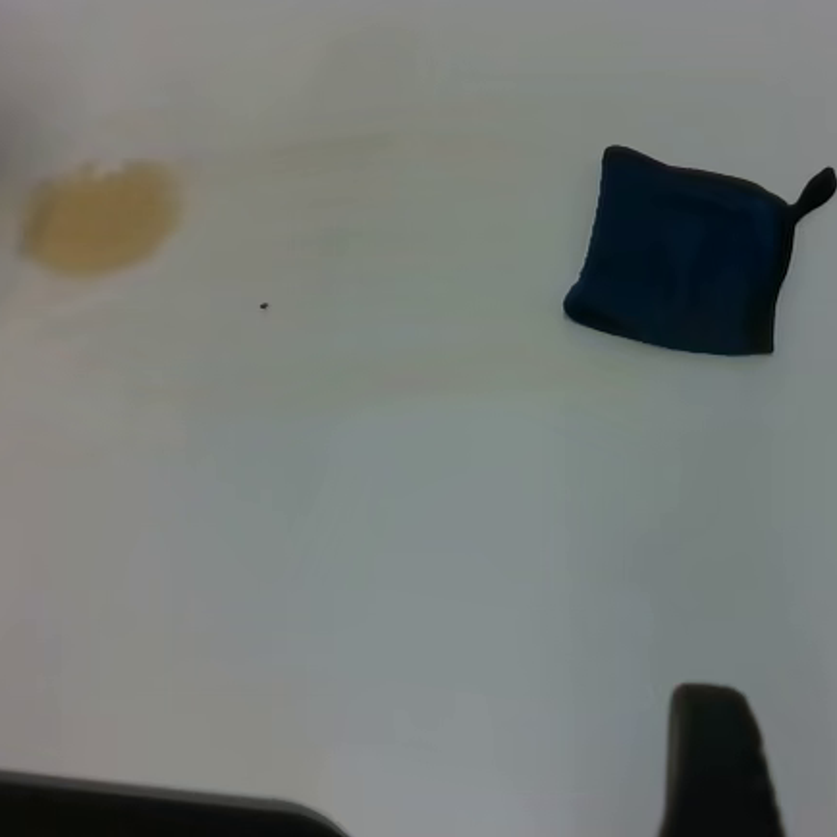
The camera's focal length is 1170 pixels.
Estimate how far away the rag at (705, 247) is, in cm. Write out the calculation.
Real size ≈ 10.6 cm
Endpoints: (594, 219), (788, 268)
Size in the image = √((788 - 594)² + (268 - 219)²) = 200 px
Distance = focal length × real size / size in the image = 1170 × 10.6 / 200 = 62.0 cm
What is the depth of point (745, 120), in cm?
67.7
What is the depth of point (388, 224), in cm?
63.5
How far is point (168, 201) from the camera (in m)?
0.644
